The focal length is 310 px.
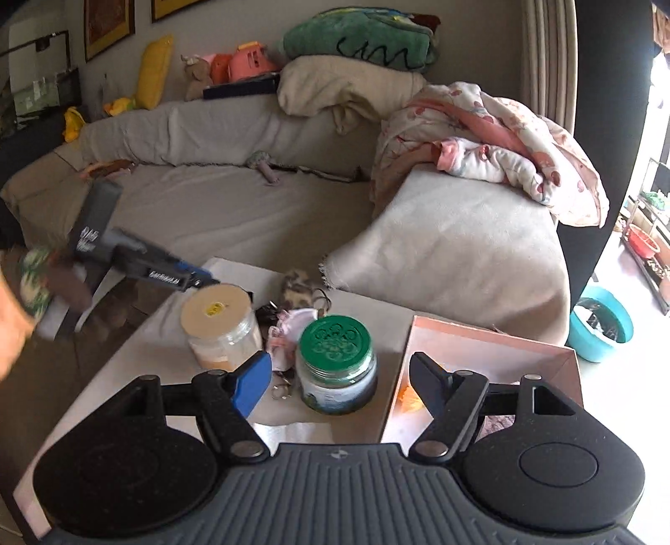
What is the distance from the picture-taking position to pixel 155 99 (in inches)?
45.51

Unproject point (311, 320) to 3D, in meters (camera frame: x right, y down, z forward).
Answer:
(-0.029, 0.040, 0.338)

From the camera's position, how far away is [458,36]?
2.415ft

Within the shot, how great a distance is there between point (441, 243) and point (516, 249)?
0.091 metres

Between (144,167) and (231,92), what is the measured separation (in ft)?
1.963

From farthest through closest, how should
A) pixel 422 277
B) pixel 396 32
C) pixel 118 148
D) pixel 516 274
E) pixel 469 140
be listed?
1. pixel 118 148
2. pixel 396 32
3. pixel 469 140
4. pixel 422 277
5. pixel 516 274

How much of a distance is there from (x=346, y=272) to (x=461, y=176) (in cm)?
24.0

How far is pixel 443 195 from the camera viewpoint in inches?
15.61

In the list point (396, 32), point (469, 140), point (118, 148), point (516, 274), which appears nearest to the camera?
point (516, 274)

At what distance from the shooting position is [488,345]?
30.7cm

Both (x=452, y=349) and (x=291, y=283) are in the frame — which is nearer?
(x=452, y=349)

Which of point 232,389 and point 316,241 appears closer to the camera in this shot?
point 232,389

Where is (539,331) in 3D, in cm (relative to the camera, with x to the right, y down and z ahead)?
(24.8, 5.9, 32.8)

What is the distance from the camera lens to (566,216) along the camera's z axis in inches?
16.62

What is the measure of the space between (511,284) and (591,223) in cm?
31.9

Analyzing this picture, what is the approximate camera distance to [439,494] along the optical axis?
43mm

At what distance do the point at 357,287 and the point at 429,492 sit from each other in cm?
38.1

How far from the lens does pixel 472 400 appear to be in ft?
0.243

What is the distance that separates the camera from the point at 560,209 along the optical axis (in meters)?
0.396

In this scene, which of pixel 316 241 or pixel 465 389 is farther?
pixel 316 241

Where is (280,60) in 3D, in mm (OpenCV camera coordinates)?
(-220, -848, 957)

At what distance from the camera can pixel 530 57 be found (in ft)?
1.572

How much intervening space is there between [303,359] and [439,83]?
1.010 metres
